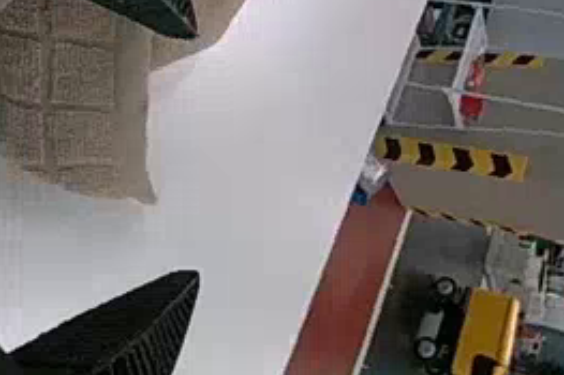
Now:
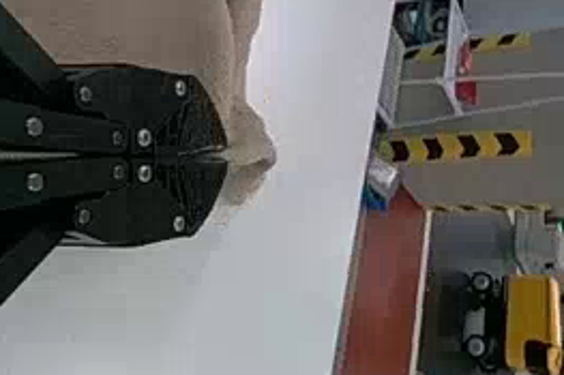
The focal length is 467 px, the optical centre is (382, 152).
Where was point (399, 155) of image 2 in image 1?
[391, 153]
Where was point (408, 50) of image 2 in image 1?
[422, 49]
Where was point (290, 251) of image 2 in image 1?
[247, 305]
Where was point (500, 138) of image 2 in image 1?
[495, 159]
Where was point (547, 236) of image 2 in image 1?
[520, 253]
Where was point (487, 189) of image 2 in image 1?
[472, 204]
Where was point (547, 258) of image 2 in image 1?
[515, 274]
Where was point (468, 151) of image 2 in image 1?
[461, 165]
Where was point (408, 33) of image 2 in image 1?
[427, 32]
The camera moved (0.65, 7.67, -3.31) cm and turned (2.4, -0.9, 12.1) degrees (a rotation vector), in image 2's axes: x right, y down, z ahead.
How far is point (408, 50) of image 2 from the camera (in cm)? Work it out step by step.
Same point in image 1: (422, 49)
Lens distortion: small
With the camera's turn undone = (422, 49) rotated by (-2.4, 0.9, -12.1) degrees = (409, 62)
Disparity in y = 62 - 50 = 12 px
Pixels from centre = 62 - 152 = -90 px
Depth = (focal length × move down - pixels from centre × move ahead) / disparity = (467 × 7.67 - (-90) × (-3.31)) / 12 = (3581.89 - 297.9) / 12 = 3283.99 / 12 = 273.7 cm
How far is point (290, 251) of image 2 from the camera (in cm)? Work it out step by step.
Same point in image 1: (247, 305)
Lens distortion: small
With the camera's turn undone = (247, 305) rotated by (-2.4, 0.9, -12.1) degrees = (290, 351)
Disparity in y = 351 - 251 = 100 px
Pixels from centre = 351 - 152 = 199 px
Depth = (focal length × move down - pixels from centre × move ahead) / disparity = (467 × 7.67 - 199 × (-3.31)) / 100 = (3581.89 - (-658.69)) / 100 = 4240.58 / 100 = 42.4 cm
